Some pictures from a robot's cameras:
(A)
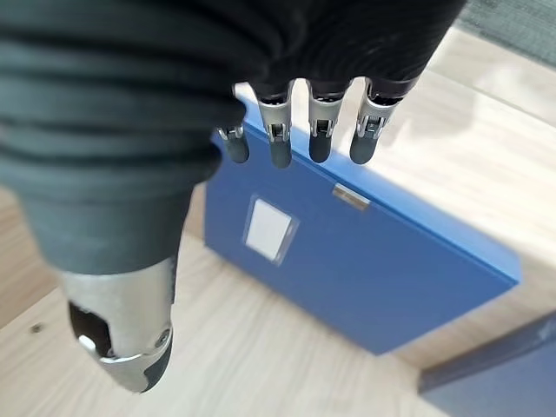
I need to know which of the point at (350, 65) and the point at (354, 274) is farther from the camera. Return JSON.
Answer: {"value": "point at (354, 274)"}
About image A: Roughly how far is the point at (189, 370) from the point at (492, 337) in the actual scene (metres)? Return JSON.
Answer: {"value_m": 0.366}
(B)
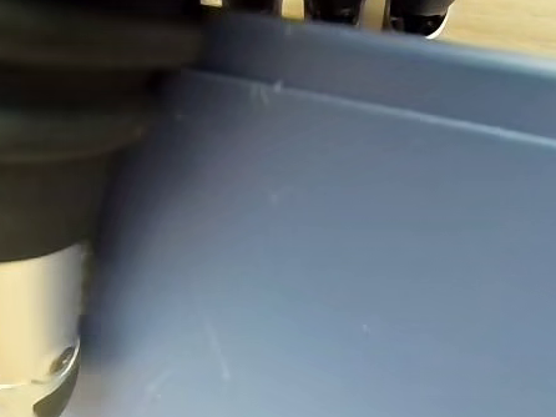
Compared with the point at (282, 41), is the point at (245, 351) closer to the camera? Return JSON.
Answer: {"value": false}
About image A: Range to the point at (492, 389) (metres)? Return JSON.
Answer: {"value_m": 0.312}
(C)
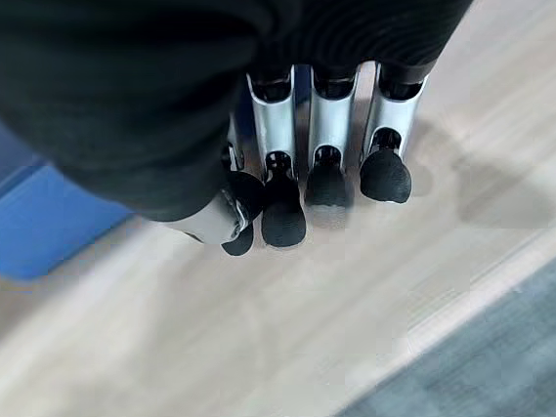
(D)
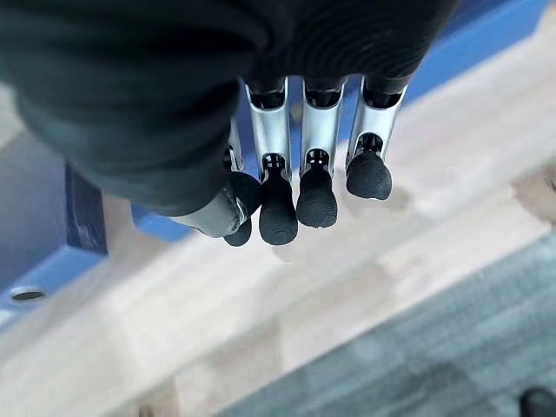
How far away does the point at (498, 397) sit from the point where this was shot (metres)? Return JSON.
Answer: {"value_m": 0.464}
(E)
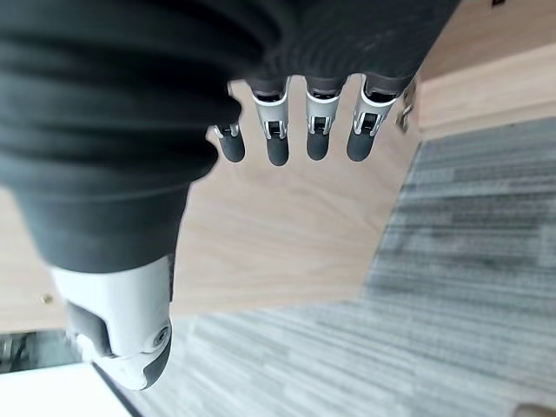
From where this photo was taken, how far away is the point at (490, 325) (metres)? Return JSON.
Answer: {"value_m": 0.527}
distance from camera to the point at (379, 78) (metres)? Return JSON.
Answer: {"value_m": 0.097}
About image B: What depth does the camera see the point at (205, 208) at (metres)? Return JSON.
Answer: {"value_m": 0.090}
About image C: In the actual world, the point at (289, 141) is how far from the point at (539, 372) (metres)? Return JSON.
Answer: {"value_m": 0.549}
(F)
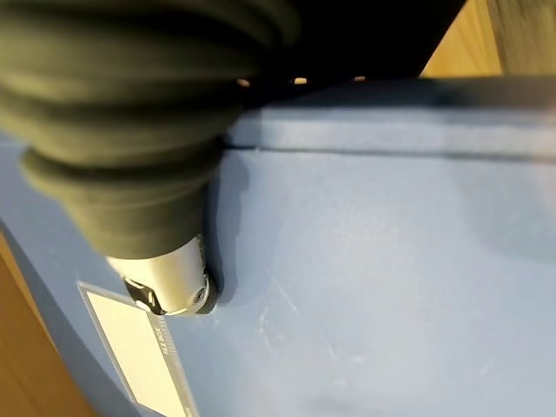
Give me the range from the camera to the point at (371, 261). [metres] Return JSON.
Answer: {"value_m": 0.073}
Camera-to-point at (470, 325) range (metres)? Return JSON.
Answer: {"value_m": 0.070}
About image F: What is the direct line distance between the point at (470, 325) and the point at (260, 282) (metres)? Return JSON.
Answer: {"value_m": 0.059}
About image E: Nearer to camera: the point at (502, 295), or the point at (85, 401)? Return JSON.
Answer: {"value": "point at (502, 295)"}
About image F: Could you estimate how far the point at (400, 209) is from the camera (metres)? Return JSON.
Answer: {"value_m": 0.065}
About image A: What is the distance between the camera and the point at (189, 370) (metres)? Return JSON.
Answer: {"value_m": 0.344}
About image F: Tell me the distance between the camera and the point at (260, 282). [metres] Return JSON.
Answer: {"value_m": 0.092}
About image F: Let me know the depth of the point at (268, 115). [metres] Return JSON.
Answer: {"value_m": 0.067}
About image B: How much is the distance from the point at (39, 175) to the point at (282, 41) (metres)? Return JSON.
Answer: {"value_m": 0.050}
